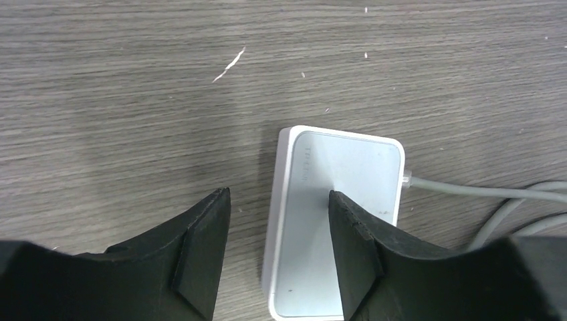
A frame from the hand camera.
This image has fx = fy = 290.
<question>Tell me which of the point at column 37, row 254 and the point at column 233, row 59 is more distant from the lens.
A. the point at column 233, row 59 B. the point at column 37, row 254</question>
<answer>A. the point at column 233, row 59</answer>
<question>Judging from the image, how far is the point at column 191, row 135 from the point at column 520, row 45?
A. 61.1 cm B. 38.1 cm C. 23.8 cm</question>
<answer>C. 23.8 cm</answer>
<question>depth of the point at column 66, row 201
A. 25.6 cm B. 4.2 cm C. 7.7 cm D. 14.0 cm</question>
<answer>D. 14.0 cm</answer>
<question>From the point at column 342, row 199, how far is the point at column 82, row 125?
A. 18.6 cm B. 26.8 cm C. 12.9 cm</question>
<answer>C. 12.9 cm</answer>
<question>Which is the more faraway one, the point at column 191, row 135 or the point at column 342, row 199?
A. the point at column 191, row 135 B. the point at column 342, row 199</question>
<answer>A. the point at column 191, row 135</answer>
